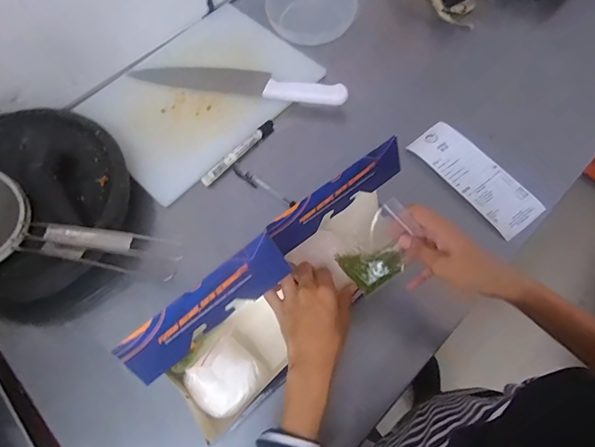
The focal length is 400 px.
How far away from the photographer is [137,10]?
656 millimetres

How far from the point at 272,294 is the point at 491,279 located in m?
0.21

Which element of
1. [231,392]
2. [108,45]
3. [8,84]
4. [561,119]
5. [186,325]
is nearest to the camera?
[186,325]

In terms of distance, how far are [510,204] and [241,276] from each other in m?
0.39

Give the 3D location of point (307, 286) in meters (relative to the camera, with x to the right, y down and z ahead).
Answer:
(0.010, 0.065, 0.419)

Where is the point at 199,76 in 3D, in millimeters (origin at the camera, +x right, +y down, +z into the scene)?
(-165, -246, 677)

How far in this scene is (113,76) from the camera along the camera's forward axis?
698 mm

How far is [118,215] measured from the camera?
1.803ft

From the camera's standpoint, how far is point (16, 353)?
1.657 feet

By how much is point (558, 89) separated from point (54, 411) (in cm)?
167.4

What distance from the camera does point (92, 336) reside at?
52.9 cm

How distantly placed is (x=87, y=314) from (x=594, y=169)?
5.231ft

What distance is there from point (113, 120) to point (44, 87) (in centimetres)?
11.9

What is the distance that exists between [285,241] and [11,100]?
51.2cm

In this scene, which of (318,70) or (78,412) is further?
(318,70)

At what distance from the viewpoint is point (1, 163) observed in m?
0.56

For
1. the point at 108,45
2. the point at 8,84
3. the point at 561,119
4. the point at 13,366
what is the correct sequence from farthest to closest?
the point at 561,119 > the point at 108,45 > the point at 8,84 > the point at 13,366

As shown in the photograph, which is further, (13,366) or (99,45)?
(99,45)

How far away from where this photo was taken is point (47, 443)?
470 millimetres

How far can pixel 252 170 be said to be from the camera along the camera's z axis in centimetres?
61.0

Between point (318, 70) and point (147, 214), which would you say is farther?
point (318, 70)

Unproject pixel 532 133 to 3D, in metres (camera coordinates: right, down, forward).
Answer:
(0.902, -0.344, 1.549)

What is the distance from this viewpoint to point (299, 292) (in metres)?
0.41
